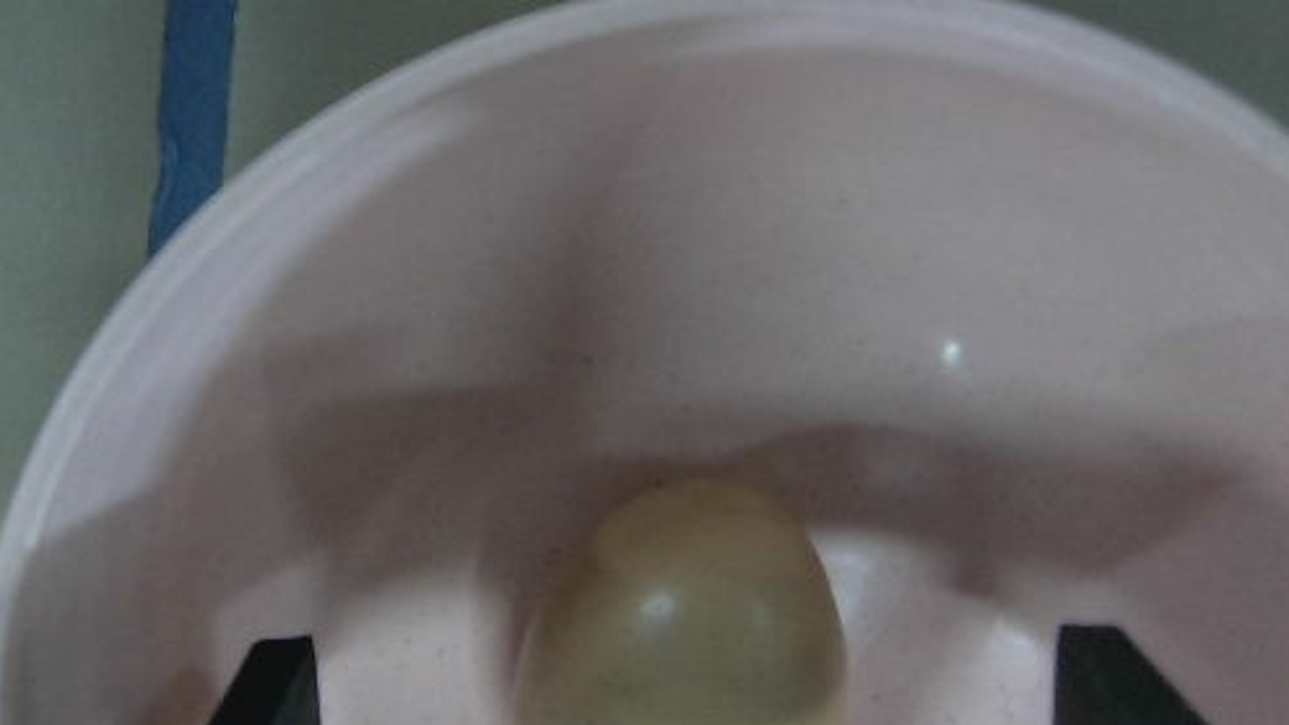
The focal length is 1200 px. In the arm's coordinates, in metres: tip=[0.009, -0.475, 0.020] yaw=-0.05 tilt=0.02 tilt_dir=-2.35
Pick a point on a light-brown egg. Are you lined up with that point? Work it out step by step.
Light-brown egg: at (682, 656)
Spot straight below the gripper: (677, 664)
Gap right in the picture ≈ 0.000 m
Gap up in the picture ≈ 0.007 m
Picture right, in the arm's axes = (cos(yaw), sin(yaw)) = (cos(-0.05), sin(-0.05)) = (0.999, -0.050)
Picture up, in the arm's axes = (-sin(yaw), cos(yaw)) = (0.050, 0.999)
Move = gap right × picture right + gap up × picture up = 0.000 × (0.999, -0.050) + 0.007 × (0.050, 0.999) = (0.000, 0.007) m
New position = tip + move = (0.009, -0.475) + (0.000, 0.007) = (0.009, -0.468) m
Length of the move = √(0.000² + 0.007²) = 0.007 m
Lined up (within 0.02 m)? 0.007 < 0.02, so yes
